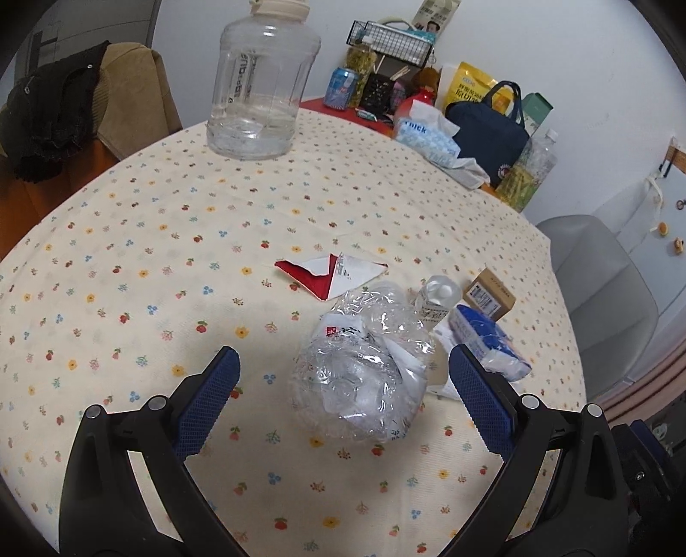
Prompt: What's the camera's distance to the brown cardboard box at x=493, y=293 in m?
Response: approximately 0.216m

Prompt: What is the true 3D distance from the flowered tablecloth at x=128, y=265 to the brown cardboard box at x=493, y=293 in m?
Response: approximately 0.307m

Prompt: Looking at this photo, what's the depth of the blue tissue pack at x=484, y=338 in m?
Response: approximately 0.161m

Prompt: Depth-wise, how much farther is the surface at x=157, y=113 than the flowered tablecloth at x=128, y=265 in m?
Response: approximately 0.168m

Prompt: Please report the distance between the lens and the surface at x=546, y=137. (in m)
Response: approximately 0.409m

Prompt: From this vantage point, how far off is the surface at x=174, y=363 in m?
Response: approximately 0.124m

